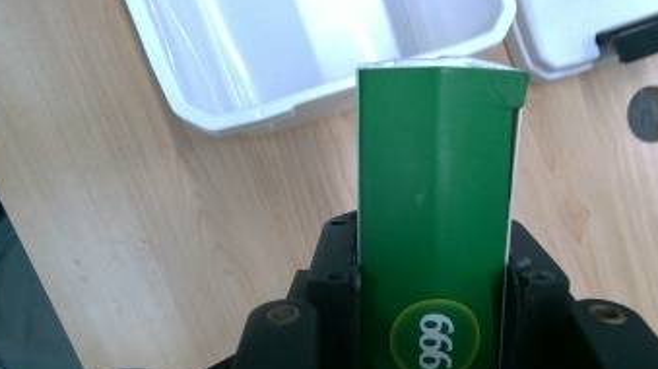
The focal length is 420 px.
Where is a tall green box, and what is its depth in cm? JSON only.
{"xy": [441, 105], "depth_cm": 7.4}
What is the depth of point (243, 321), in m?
0.333
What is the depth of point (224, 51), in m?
0.312
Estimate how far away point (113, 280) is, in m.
0.315
